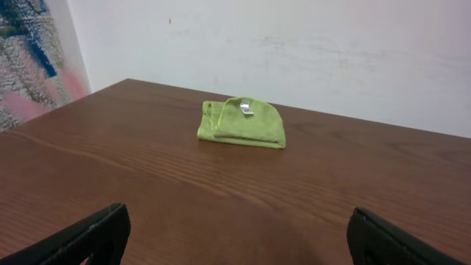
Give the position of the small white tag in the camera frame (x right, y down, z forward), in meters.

0.014, -0.061, 0.500

